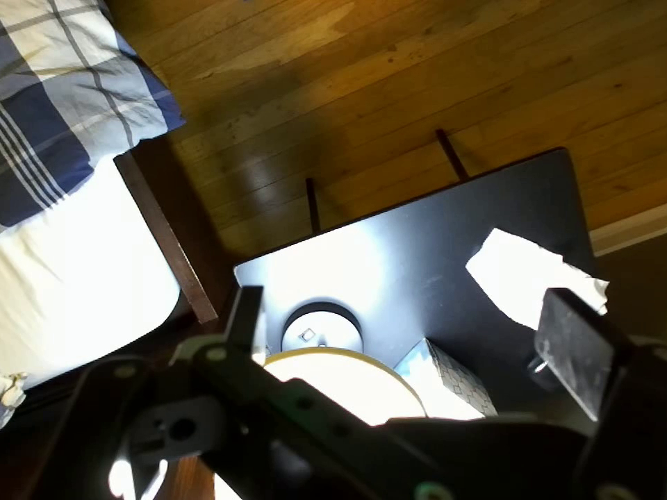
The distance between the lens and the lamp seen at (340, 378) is 51.0 centimeters.
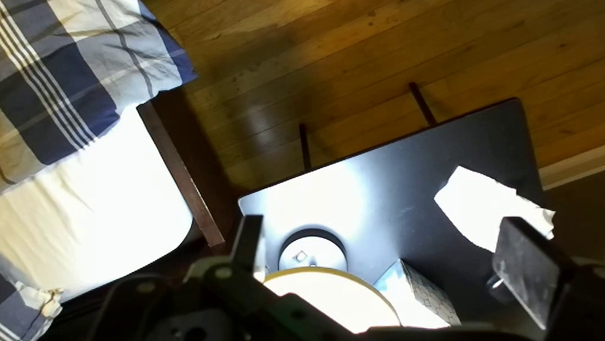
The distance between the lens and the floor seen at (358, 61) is 130.4 centimeters.
